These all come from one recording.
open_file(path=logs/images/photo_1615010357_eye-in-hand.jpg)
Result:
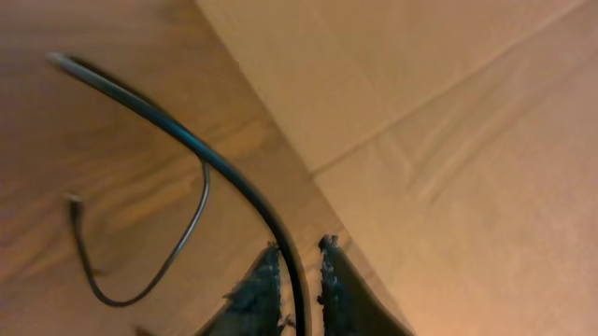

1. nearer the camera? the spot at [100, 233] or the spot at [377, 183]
The spot at [100, 233], I think.
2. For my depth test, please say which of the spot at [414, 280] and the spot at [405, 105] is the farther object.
The spot at [414, 280] is the farther one.
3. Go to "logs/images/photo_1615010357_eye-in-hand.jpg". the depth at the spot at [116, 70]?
Approximately 39.1 cm.
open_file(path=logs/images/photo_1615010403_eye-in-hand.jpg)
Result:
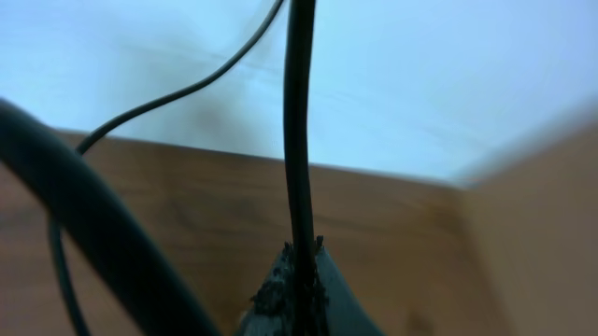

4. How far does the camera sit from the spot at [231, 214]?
That's 37.6 cm.
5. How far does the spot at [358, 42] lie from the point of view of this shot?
Looks like 28.3 cm.
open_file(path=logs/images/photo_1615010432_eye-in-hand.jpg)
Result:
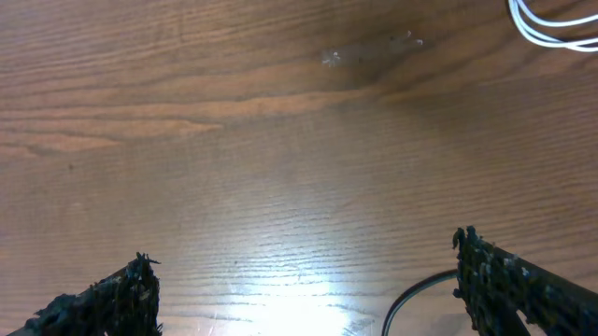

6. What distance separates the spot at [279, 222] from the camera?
About 26.6 cm from the camera.
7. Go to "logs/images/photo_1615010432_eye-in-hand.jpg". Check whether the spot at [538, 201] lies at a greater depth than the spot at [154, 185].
Nope
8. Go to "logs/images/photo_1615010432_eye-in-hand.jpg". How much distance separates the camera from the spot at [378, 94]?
The spot at [378, 94] sits about 25.3 cm away.
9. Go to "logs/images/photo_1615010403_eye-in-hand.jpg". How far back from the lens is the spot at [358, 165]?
Estimated at 49.6 cm.
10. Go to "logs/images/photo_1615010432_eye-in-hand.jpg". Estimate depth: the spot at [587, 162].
It's about 23.1 cm away.
